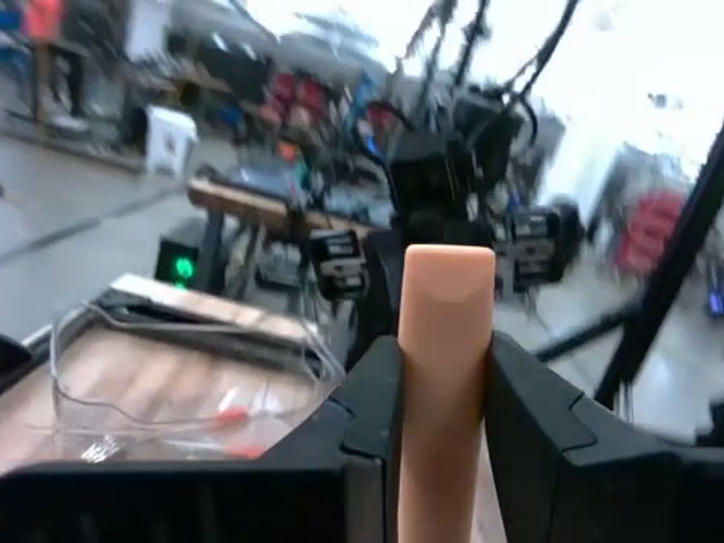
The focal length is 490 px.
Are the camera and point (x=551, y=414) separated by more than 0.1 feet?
Yes.
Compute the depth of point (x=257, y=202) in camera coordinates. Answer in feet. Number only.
5.6
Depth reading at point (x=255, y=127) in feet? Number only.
17.0
